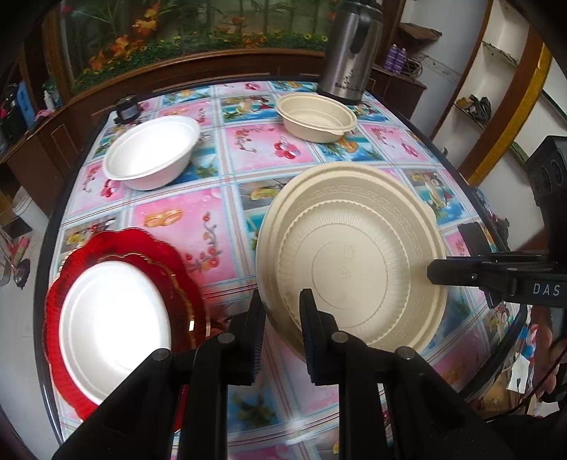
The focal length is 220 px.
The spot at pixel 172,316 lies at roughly 163 millimeters from the camera.
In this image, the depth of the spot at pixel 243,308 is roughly 202 millimeters.
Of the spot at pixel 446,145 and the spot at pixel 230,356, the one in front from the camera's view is the spot at pixel 230,356.
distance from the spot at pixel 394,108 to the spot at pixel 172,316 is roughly 727 millimeters
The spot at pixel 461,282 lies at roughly 113 millimeters from the camera.
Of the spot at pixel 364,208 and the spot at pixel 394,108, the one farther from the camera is the spot at pixel 394,108.
